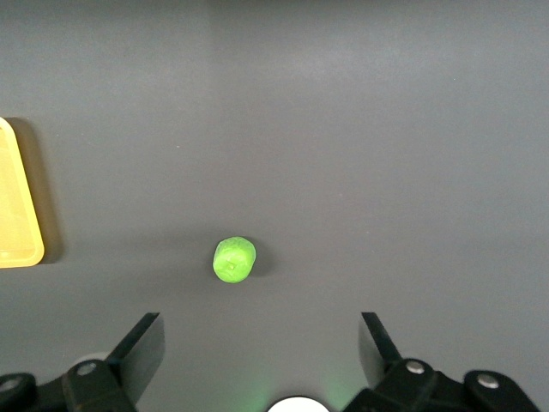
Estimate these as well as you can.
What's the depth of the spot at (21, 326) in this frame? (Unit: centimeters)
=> The spot at (21, 326) appears at a camera distance of 66 cm.
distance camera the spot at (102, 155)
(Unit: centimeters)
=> From where the picture was taken, the spot at (102, 155) is about 57 cm away.
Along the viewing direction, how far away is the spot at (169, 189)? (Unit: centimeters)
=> The camera sees the spot at (169, 189) at a depth of 59 cm.
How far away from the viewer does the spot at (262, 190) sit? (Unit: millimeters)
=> Along the camera's viewing axis, the spot at (262, 190) is 586 mm out.
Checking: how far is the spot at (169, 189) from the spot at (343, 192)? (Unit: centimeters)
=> The Euclidean distance from the spot at (169, 189) to the spot at (343, 192) measures 31 cm.
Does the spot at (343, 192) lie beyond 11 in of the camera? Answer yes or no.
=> Yes.
